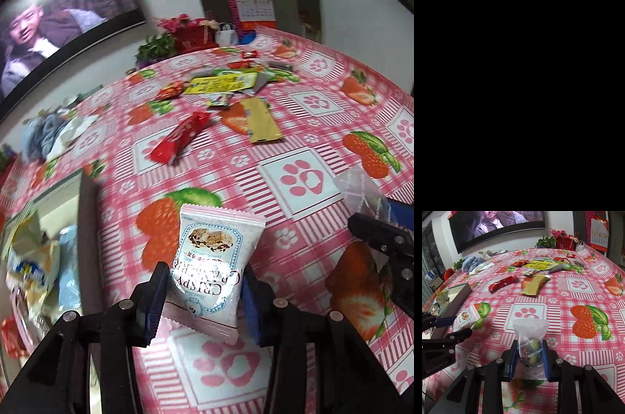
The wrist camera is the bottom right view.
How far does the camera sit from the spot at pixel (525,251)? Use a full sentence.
Relative to the camera, the spot at pixel (525,251) sits at a depth of 527mm.
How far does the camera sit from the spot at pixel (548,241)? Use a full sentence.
Relative to the camera, the spot at pixel (548,241) sits at a depth of 1055mm.
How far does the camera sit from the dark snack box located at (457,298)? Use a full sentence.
Relative to the camera, the dark snack box located at (457,298) sits at a depth of 242mm.
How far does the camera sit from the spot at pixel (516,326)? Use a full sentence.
Relative to the camera, the spot at pixel (516,326) sits at a depth of 119mm.
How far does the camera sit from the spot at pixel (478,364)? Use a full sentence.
Relative to the camera, the spot at pixel (478,364) sits at a depth of 130mm.
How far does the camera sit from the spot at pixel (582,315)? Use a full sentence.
Relative to the camera, the spot at pixel (582,315) sits at a depth of 157mm.
